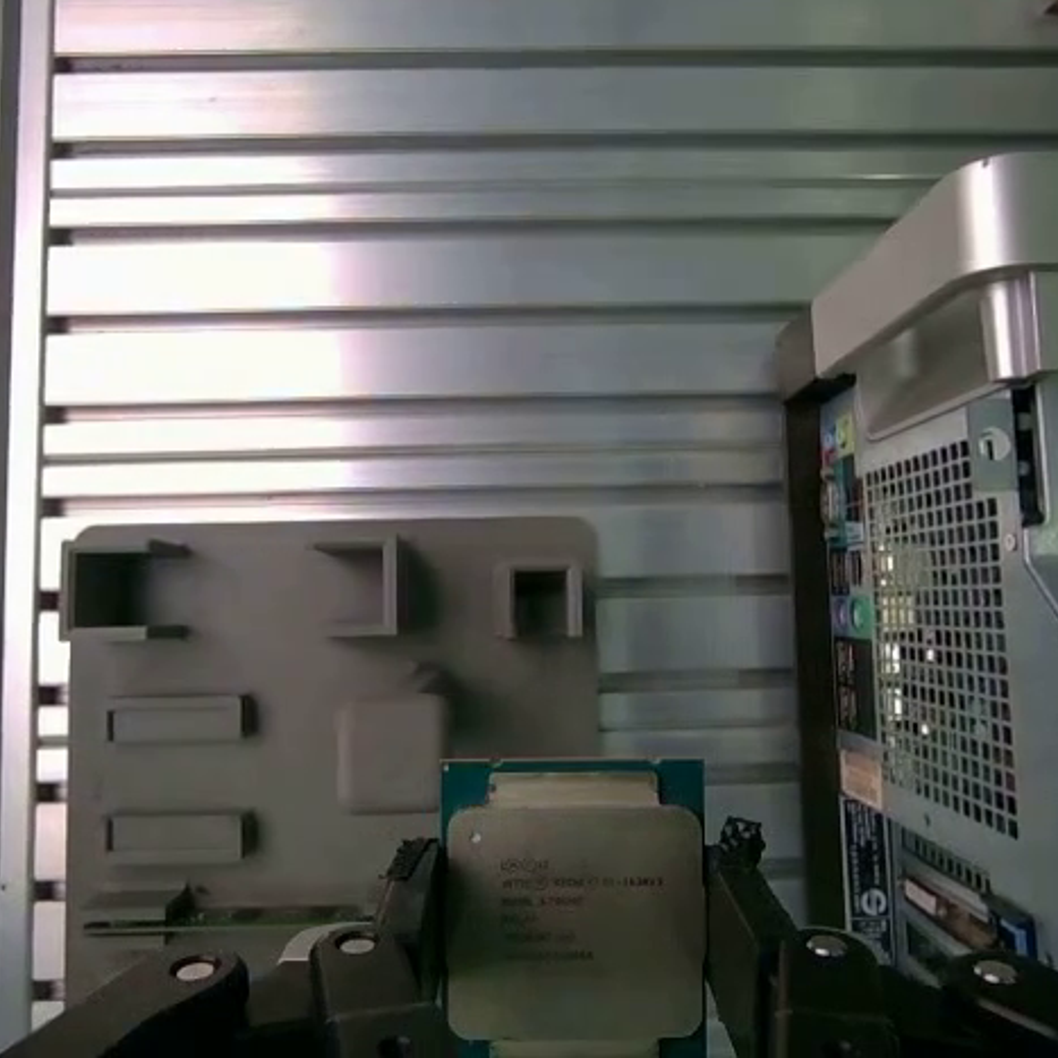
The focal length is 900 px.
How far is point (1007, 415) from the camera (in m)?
0.23
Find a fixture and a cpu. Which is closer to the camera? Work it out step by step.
Fixture: at (248, 653), depth ≈ 37.2 cm
Cpu: at (574, 920), depth ≈ 14.8 cm
Depths: 14.8 < 37.2
Answer: cpu
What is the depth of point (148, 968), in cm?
10.3
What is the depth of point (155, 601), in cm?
37.4
